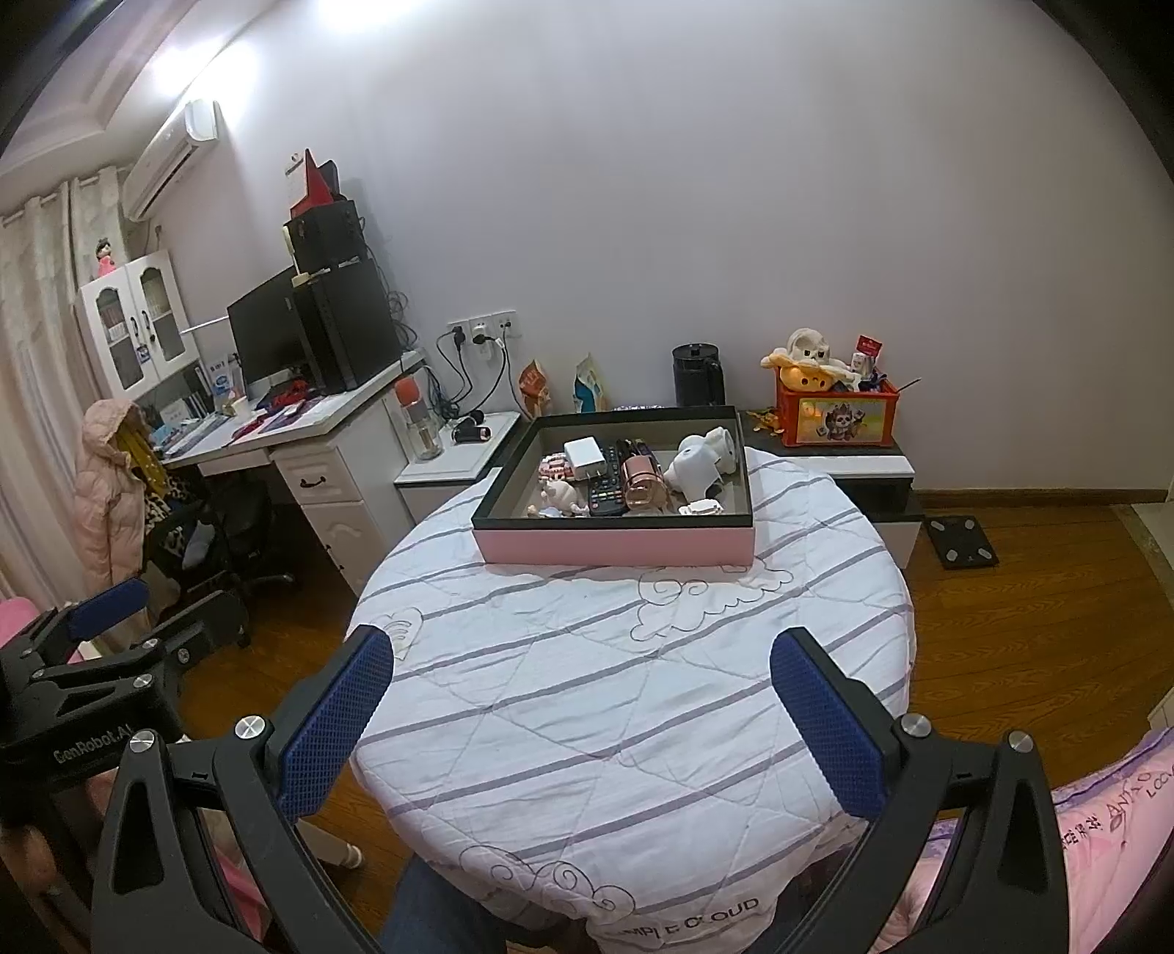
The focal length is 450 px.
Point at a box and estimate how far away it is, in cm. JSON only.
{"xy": [507, 534], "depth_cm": 45.0}
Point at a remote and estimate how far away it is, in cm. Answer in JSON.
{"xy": [605, 494], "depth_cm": 51.6}
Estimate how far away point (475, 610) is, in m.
0.426
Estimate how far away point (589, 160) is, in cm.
97.9
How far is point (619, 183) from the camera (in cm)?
100.6
